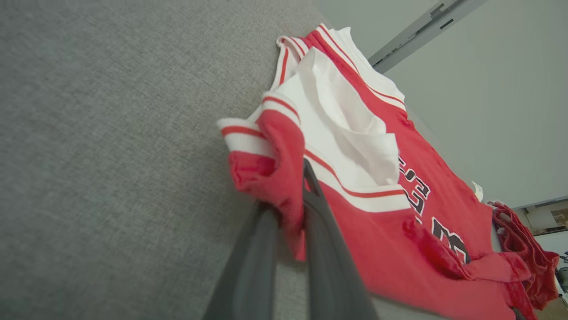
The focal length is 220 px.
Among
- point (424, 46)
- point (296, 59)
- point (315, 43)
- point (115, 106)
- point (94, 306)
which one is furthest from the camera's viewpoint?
point (424, 46)

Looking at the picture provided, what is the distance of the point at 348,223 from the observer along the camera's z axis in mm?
130

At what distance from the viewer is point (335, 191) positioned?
0.441ft

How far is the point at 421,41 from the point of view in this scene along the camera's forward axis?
0.633 meters

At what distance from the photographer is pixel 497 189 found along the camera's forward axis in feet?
3.063

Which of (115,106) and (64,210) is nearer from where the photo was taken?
(64,210)

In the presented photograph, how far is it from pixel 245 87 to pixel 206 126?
4.2 cm

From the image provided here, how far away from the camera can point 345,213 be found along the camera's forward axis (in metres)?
0.132

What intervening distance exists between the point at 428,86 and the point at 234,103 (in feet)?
2.646

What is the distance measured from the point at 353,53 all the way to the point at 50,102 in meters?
0.278

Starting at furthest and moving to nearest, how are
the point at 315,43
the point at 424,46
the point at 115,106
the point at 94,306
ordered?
the point at 424,46
the point at 315,43
the point at 115,106
the point at 94,306

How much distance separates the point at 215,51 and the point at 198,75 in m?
0.026

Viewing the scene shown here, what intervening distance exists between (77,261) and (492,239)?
531mm

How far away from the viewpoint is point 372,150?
163 millimetres

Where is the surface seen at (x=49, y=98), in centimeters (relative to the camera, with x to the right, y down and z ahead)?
(-9.4, -2.2, 8.2)

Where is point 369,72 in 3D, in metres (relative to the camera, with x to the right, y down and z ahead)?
(0.111, -0.104, 0.278)

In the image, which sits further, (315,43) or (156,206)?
(315,43)

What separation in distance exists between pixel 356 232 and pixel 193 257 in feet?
0.302

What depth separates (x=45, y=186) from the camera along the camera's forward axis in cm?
7.3

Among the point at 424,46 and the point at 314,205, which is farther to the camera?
the point at 424,46

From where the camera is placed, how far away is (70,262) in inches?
2.81

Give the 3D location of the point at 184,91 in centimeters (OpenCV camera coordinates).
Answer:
(-5.4, -3.3, 11.7)

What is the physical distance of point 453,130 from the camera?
80.7cm
